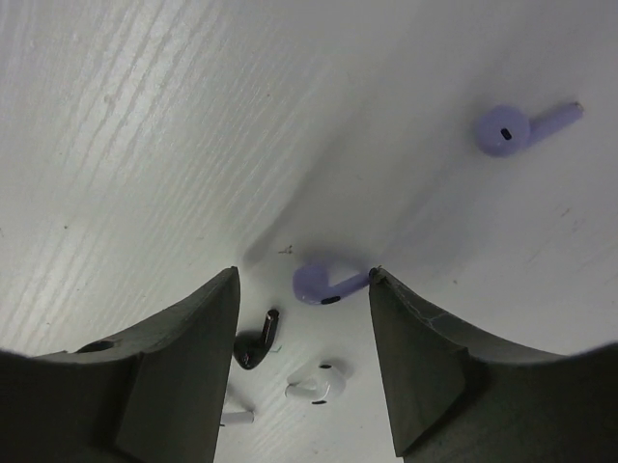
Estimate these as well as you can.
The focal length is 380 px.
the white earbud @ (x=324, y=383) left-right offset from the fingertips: right 0.9 cm
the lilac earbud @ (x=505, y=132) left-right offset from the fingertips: right 6.5 cm
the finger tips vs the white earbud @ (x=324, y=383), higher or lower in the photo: higher
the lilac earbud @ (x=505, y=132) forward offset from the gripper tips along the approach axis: 1.9 cm
